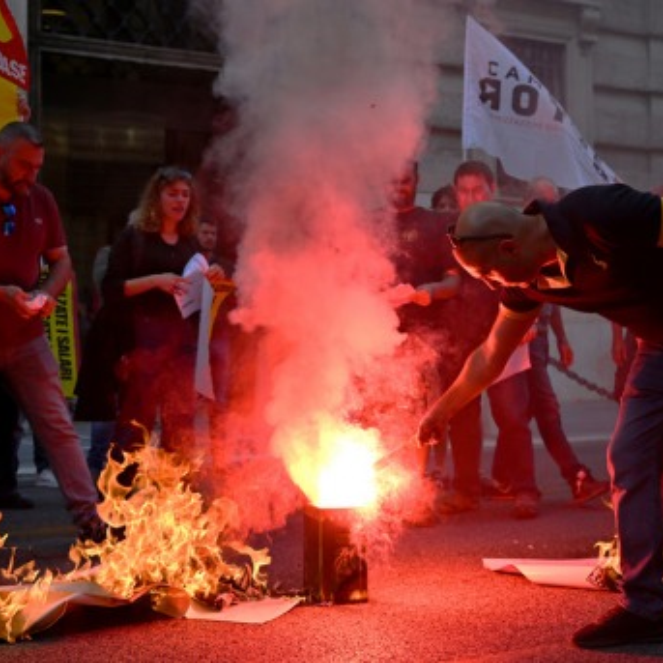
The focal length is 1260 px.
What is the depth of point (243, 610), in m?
4.262
